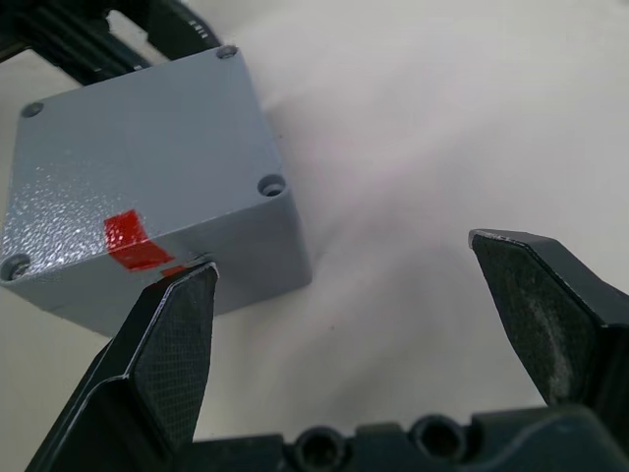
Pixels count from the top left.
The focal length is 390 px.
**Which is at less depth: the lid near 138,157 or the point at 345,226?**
the lid near 138,157

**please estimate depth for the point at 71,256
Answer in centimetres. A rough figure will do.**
about 9 cm

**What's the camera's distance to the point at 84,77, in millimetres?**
about 146 mm

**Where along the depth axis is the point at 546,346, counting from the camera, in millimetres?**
about 72 mm

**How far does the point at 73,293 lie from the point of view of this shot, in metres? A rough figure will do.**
about 0.10 m

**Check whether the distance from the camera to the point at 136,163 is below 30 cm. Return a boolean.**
true

